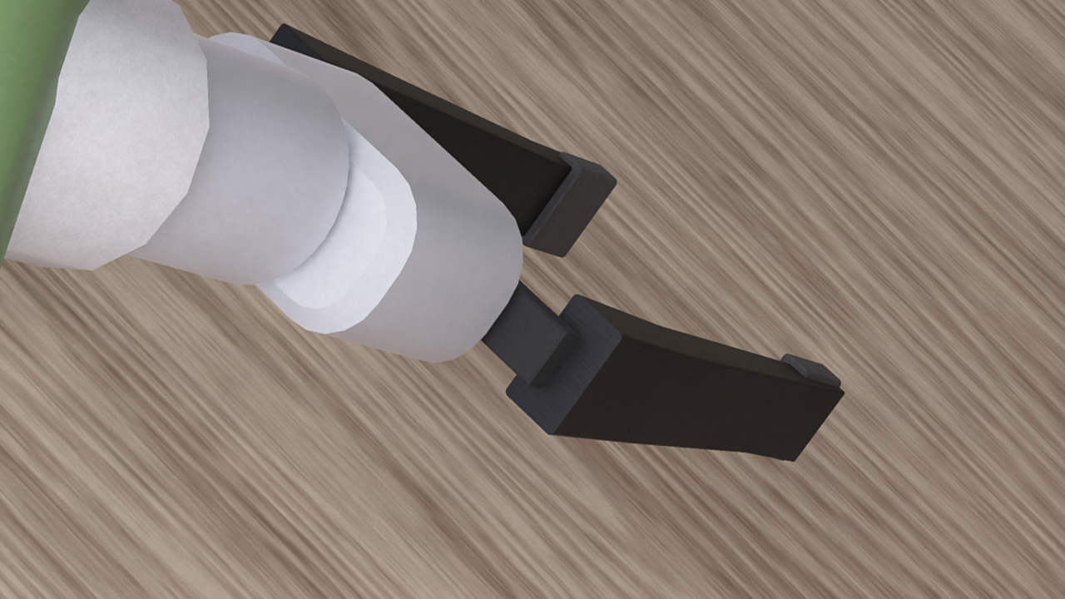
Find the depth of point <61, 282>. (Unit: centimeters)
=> 113.9
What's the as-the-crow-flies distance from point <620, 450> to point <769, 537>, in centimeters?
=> 4.4
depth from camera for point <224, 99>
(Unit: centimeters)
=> 86.4
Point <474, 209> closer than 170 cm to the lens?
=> Yes
